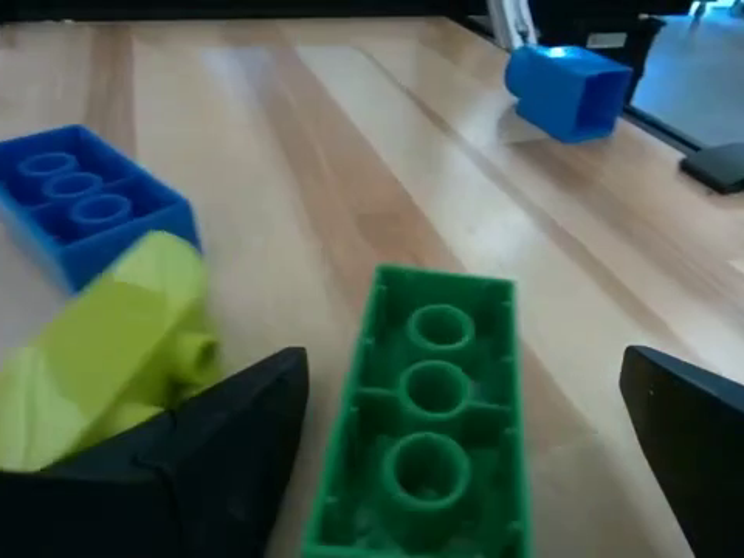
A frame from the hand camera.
To widen the gap between the long green plastic brick @ x=444, y=335 and the blue brick @ x=568, y=84 by moving only the blue brick @ x=568, y=84, should it be shoved left or right in the image? Return JSON.
Answer:
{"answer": "right"}
Making a collage where they overlap and the real depth order is kept, which of the long green plastic brick @ x=444, y=335 or the blue brick @ x=568, y=84 goes in front? Return JSON.
Answer:
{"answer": "the long green plastic brick"}
Would shifting the blue brick @ x=568, y=84 to the left, in the camera's view, reduce its clearance from the bright green plastic brick @ x=120, y=358? Return JSON.
Answer:
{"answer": "yes"}
Horizontally in the camera view, the space between the long green plastic brick @ x=444, y=335 and the bright green plastic brick @ x=120, y=358 lies on which side of the bright green plastic brick @ x=120, y=358, right or left? Return JSON.
Answer:
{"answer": "right"}
If a grayscale depth render shows close things white and distant things black, which would be whiter, the bright green plastic brick @ x=120, y=358 or the blue brick @ x=568, y=84? Return JSON.
Answer:
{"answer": "the bright green plastic brick"}
